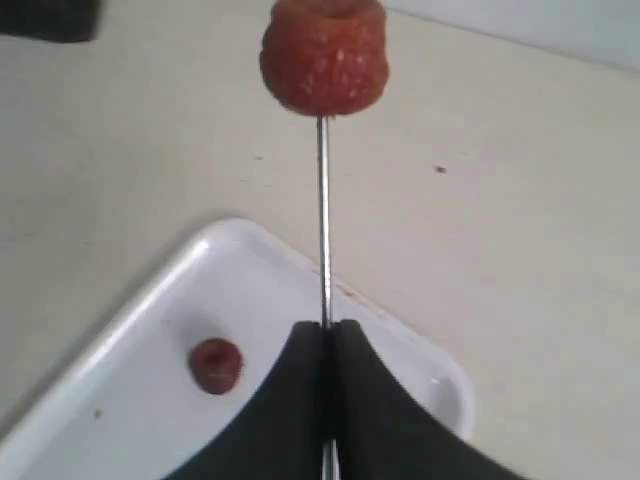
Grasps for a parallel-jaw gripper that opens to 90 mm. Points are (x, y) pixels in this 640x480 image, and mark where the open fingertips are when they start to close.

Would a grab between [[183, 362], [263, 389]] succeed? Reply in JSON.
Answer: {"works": true}

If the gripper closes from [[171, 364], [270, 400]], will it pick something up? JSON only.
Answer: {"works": true}

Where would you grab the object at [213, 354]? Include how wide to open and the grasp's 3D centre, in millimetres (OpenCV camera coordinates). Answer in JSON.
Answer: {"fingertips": [[196, 413], [249, 330]], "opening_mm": 49, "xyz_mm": [-51, 81, 267]}

